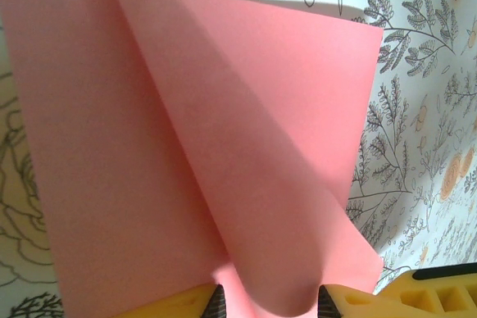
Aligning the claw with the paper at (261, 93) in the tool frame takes 0 cm left and 6 cm up.
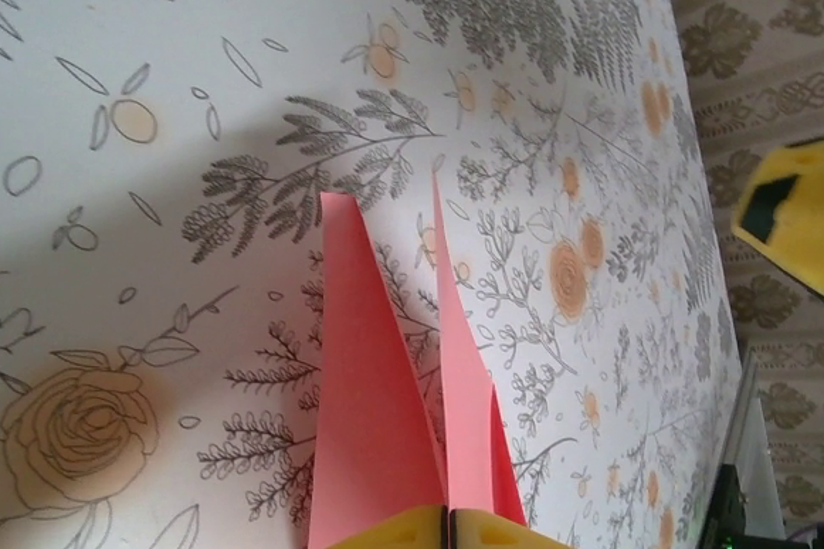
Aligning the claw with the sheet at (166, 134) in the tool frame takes 6 cm left and 6 cm up.
